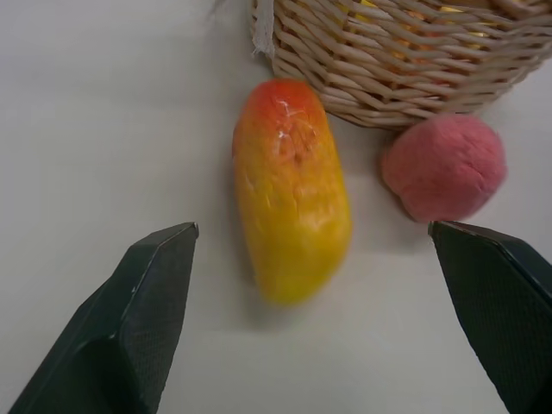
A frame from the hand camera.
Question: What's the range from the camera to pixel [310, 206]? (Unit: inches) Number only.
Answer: 5.6

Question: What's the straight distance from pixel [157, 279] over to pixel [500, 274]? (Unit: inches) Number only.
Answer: 2.8

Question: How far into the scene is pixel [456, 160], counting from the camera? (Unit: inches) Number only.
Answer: 6.7

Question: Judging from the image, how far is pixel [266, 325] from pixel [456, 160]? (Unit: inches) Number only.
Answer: 4.9

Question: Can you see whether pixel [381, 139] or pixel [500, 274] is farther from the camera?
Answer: pixel [381, 139]

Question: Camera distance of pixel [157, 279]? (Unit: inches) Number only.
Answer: 2.8

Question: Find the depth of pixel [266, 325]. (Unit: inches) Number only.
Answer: 6.4

